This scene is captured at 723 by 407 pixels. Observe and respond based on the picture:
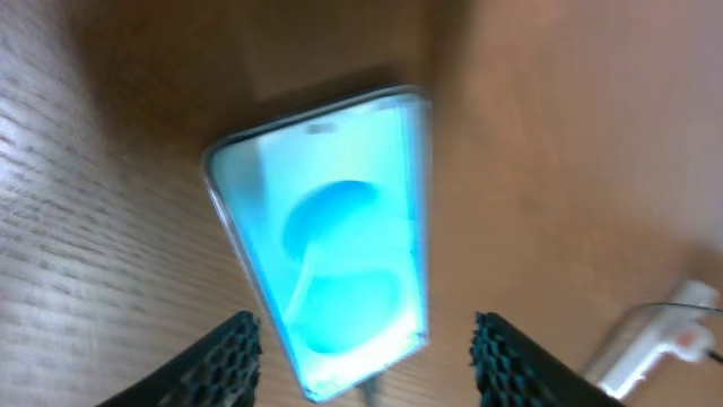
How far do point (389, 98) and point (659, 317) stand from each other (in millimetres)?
617

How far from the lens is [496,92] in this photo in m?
0.153

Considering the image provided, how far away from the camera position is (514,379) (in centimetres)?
7.2

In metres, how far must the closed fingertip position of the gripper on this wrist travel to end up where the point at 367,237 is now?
0.051

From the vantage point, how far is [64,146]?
0.088 m

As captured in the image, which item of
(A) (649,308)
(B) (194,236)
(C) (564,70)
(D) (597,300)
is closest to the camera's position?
(B) (194,236)

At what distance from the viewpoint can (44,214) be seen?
93 millimetres

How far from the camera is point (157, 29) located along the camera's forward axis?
0.086 m

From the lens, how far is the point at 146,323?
122 millimetres

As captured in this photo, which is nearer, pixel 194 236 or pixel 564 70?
pixel 194 236

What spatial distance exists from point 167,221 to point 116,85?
0.040 m

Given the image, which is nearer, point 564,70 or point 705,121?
point 564,70

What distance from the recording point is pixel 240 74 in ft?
0.329

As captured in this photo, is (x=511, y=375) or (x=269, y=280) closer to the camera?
(x=511, y=375)

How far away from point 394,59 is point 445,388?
240 millimetres

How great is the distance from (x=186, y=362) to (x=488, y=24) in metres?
0.141

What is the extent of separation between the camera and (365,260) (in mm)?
146

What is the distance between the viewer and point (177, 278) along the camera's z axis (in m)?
0.120

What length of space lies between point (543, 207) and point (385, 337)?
0.399 ft

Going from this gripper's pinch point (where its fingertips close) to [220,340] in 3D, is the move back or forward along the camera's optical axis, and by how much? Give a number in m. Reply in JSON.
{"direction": "back", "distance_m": 0.019}

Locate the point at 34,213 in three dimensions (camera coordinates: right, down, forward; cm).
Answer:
(-8.3, 0.2, 9.1)

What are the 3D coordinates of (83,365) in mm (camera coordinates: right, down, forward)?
(-91, 52, 117)

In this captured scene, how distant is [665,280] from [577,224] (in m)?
0.326

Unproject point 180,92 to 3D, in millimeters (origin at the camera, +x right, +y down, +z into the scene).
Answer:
(-48, -29, 95)

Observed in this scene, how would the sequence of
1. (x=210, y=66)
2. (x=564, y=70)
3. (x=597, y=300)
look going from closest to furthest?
(x=210, y=66), (x=564, y=70), (x=597, y=300)

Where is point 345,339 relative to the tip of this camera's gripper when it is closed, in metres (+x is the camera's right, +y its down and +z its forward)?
(-0.008, 0.027, 0.069)

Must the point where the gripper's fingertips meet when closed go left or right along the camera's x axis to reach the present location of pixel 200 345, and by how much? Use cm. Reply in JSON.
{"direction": "left", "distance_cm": 3.2}
